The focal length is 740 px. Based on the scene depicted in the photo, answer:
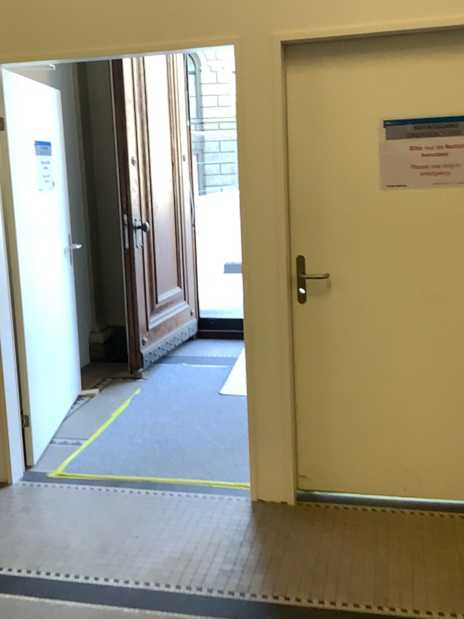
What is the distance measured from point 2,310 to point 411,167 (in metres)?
2.03

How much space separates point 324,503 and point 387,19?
2.08 m

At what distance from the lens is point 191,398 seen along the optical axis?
4.81 metres

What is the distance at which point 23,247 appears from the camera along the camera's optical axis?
3744mm

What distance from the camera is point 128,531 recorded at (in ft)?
10.4

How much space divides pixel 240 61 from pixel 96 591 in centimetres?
214

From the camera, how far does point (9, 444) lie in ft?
12.1

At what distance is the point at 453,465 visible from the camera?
10.9 feet

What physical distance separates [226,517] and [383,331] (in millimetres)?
1052

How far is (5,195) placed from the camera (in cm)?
360

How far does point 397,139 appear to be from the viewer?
10.1ft

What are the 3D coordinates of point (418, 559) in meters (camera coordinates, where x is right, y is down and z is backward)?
(0.71, 0.94, -2.90)

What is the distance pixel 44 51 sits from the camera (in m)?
3.22

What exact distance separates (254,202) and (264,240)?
0.17m

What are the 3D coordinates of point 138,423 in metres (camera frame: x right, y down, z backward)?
(-0.55, 0.67, -4.42)

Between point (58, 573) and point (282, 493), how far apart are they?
1.05 metres

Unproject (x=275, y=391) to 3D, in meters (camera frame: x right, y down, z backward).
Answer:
(0.19, 0.36, -3.30)

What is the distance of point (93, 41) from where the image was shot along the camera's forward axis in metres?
3.17
